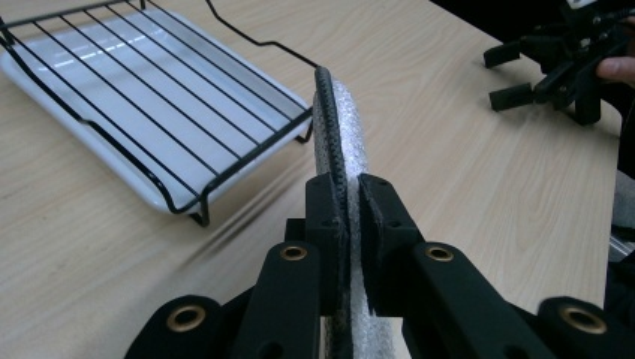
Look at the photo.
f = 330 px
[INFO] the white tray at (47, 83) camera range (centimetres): 21.9
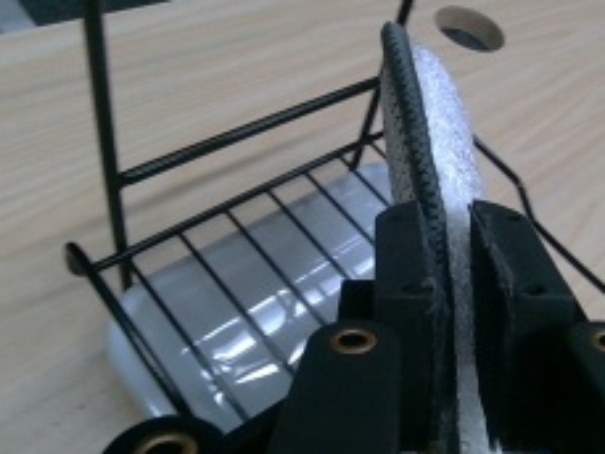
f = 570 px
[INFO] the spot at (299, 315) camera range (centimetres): 19.7
